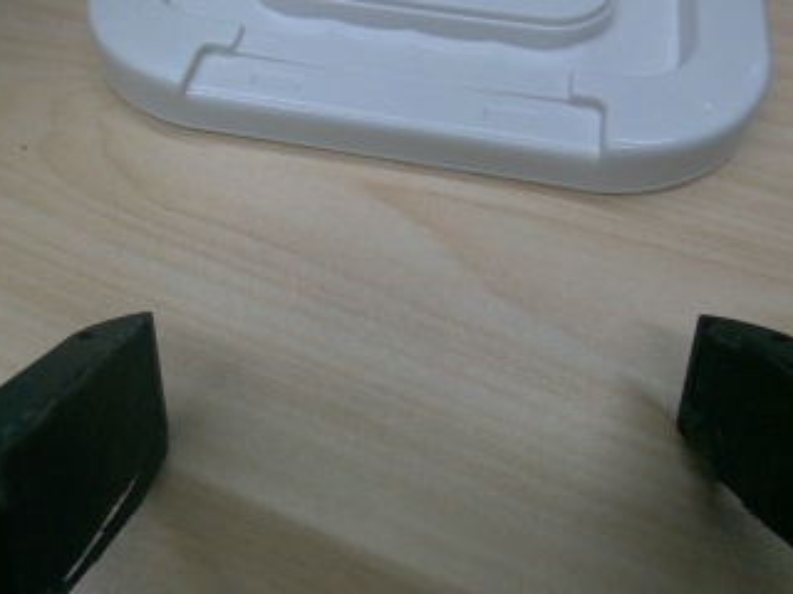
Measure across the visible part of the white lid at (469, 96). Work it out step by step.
True size ≈ 14.6 cm
Edge pixels: (125, 96), (762, 96)
Size in pixels = 762 - 125 = 637 px
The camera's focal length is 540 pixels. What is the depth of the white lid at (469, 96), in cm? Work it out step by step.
Depth = focal length × true size / size in pixels = 540 × 14.6 / 637 = 12.4 cm
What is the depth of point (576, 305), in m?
0.108
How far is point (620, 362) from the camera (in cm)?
10.2
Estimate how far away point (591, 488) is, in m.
0.092
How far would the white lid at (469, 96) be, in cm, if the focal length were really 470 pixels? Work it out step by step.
Depth = focal length × true size / size in pixels = 470 × 14.6 / 637 = 10.8 cm
